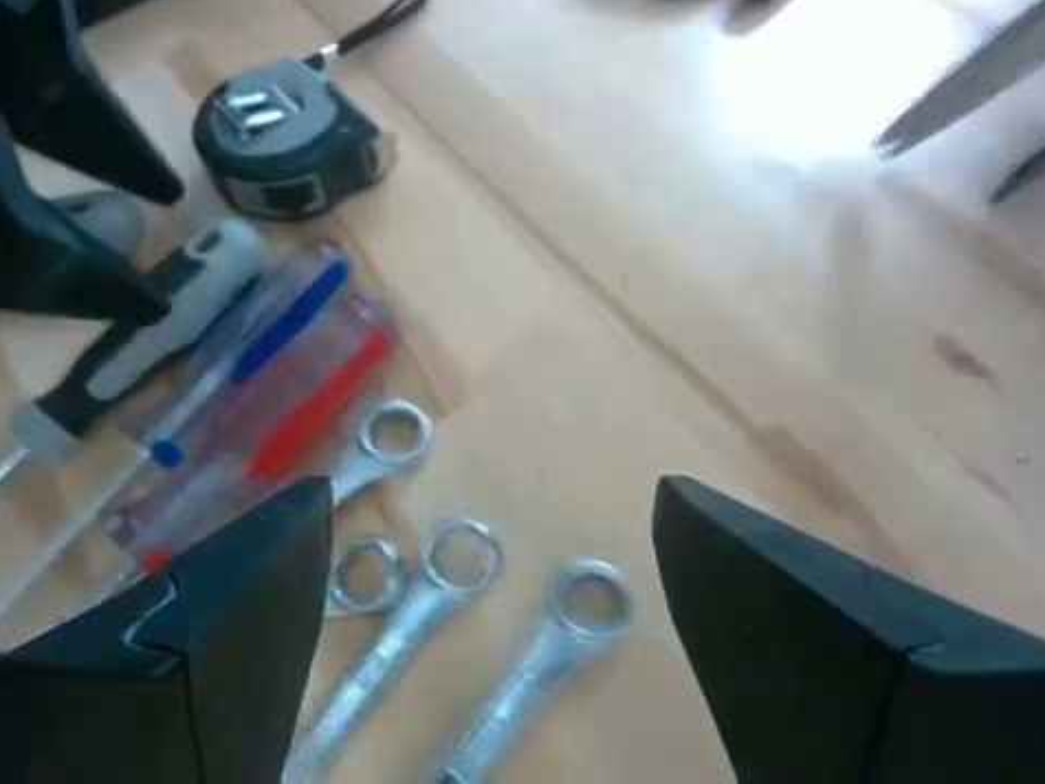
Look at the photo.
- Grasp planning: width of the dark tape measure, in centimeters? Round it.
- about 6 cm
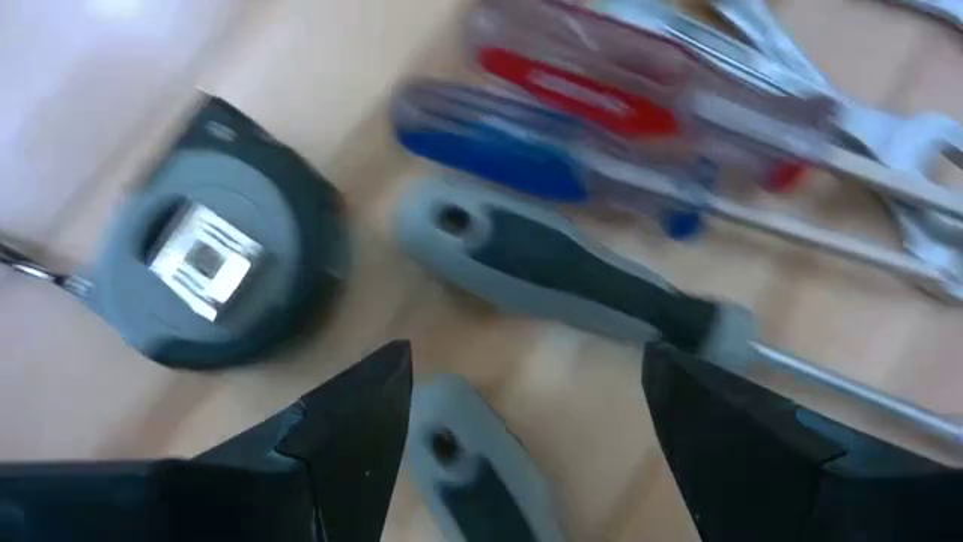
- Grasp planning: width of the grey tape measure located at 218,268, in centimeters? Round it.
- about 6 cm
